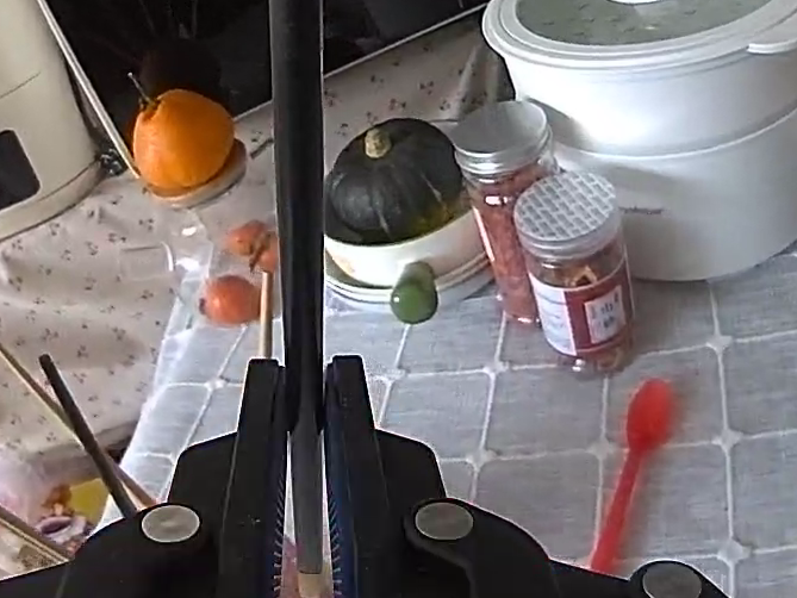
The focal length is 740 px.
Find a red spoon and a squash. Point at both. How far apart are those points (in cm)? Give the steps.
Red spoon: at (651, 410), depth ≈ 36.8 cm
Squash: at (393, 185), depth ≈ 51.0 cm
Difference across the image ≈ 18.4 cm
Depth difference = 51.0 − 36.8 = 14.2 cm
Total distance = √(difference across the image² + depth difference²) = √(18.4² + 14.2²) = 23.2 cm
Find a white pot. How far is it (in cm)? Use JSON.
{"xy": [671, 50], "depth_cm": 34.1}
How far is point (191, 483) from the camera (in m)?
0.090
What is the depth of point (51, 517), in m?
0.776
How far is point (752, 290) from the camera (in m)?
0.408
